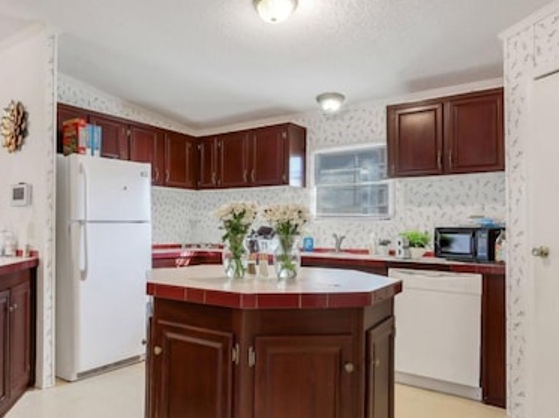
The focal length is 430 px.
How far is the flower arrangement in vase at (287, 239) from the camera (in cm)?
191.5
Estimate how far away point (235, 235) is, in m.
1.948
